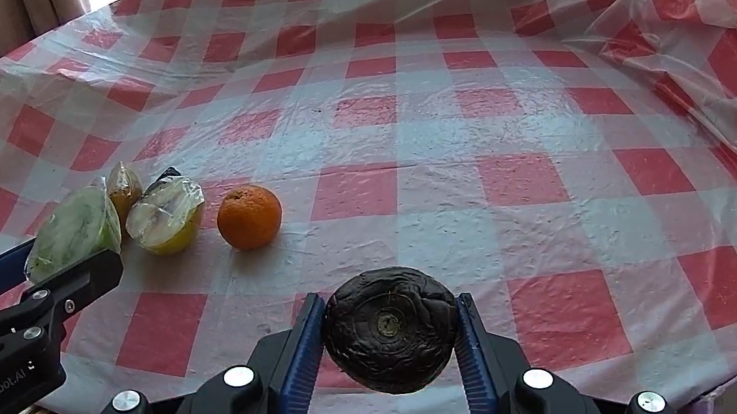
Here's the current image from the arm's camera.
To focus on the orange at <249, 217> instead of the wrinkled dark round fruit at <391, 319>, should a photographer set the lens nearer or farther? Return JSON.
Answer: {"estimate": "farther"}
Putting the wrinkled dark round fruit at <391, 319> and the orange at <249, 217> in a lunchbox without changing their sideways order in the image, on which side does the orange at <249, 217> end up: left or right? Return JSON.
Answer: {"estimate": "left"}
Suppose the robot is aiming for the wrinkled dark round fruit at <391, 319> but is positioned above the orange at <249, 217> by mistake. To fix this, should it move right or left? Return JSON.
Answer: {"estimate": "right"}
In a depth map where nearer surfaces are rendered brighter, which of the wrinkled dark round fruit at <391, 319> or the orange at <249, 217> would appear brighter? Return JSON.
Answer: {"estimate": "the wrinkled dark round fruit"}
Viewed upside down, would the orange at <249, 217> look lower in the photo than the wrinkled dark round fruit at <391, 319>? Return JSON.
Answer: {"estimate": "yes"}
